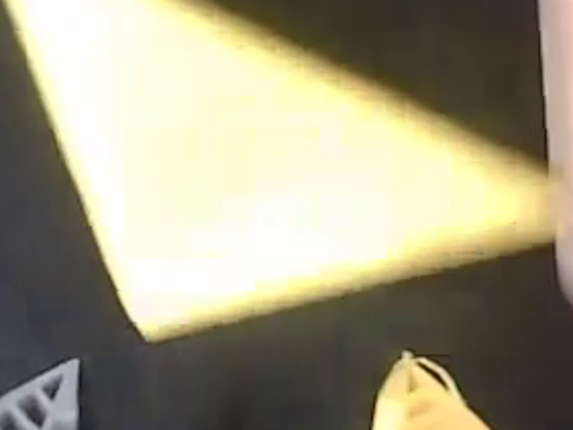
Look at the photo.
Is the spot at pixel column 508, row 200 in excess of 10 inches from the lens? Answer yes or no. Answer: No
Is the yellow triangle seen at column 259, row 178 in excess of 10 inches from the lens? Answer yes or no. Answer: No
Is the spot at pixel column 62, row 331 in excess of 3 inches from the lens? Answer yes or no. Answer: Yes
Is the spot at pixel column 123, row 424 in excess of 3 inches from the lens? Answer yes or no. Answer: Yes
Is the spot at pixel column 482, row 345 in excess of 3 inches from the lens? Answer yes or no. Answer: Yes
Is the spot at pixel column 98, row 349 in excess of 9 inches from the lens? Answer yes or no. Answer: No
